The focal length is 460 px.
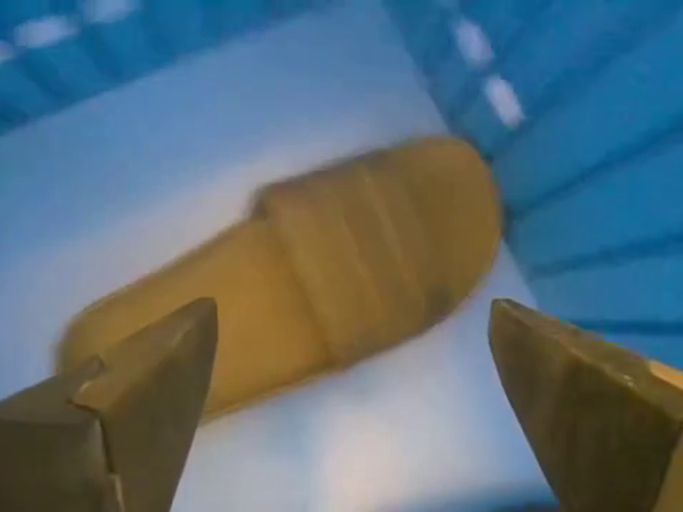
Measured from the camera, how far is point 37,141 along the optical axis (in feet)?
0.762

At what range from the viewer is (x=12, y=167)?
229 mm

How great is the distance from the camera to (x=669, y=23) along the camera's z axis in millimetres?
133

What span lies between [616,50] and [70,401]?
0.174m

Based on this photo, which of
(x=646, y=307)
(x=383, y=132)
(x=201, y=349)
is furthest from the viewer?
(x=383, y=132)

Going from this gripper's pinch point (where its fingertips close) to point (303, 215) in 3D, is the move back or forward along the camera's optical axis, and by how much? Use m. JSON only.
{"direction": "forward", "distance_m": 0.094}

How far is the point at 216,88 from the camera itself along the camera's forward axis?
0.247m

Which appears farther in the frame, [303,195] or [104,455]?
[303,195]

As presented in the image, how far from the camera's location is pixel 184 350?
87 millimetres

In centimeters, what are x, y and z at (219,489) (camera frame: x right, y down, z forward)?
(-6.0, 11.5, 21.9)

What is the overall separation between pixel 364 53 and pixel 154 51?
114 mm

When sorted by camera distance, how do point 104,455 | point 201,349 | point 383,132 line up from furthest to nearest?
point 383,132 > point 201,349 > point 104,455

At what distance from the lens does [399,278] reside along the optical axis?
0.688 ft

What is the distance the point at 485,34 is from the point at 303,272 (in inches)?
4.97

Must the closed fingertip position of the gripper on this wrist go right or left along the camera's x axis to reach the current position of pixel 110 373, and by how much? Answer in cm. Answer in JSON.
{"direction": "left", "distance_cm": 3.7}

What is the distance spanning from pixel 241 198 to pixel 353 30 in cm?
11.6

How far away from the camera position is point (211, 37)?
24.1 cm

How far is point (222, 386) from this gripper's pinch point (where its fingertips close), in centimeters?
11.6

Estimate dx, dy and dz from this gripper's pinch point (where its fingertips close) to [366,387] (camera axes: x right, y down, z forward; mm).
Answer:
(10, 49, 125)

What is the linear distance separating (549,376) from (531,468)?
7.13 inches

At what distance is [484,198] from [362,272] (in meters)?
0.077

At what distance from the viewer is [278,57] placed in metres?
0.253

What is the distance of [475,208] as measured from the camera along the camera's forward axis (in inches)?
9.09

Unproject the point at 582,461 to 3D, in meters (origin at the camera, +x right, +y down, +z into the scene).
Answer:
(0.040, 0.034, 0.078)

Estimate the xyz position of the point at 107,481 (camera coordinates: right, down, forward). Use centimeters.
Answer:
(-3.3, 3.2, 6.2)

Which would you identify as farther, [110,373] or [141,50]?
[141,50]

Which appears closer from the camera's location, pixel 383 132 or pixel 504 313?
pixel 504 313
